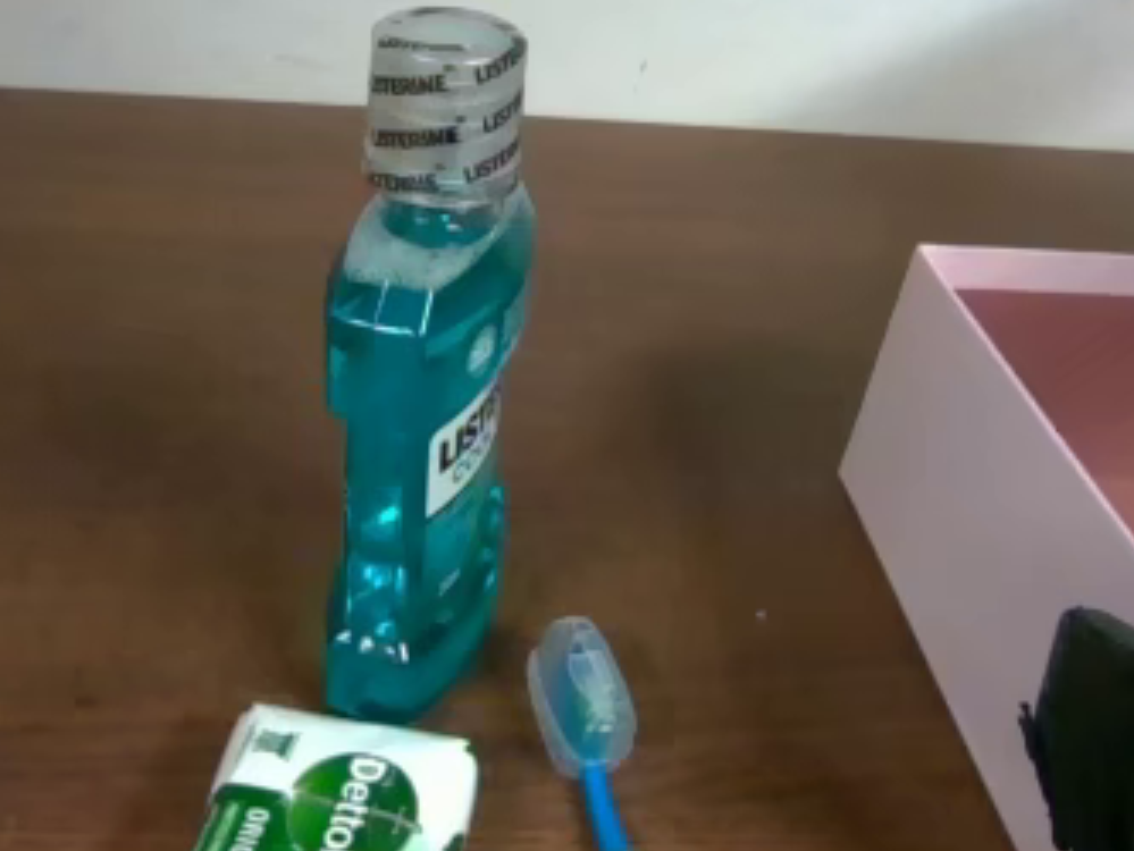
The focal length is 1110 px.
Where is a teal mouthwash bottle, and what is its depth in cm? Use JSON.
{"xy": [437, 250], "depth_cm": 22.4}
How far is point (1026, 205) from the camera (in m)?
0.593
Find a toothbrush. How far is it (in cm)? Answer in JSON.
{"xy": [573, 685], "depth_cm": 27.6}
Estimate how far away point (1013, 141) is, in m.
0.663
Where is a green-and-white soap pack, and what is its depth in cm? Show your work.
Location: (342, 798)
Edge pixels: (214, 798), (466, 840)
Size in the image = √((466 - 214)² + (840 - 798)²) = 255 px
Actual size ≈ 5.3 cm
Distance from the camera = focal length × actual size / size in the image = 1110 × 5.3 / 255 = 23.1 cm
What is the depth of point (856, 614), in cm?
33.2
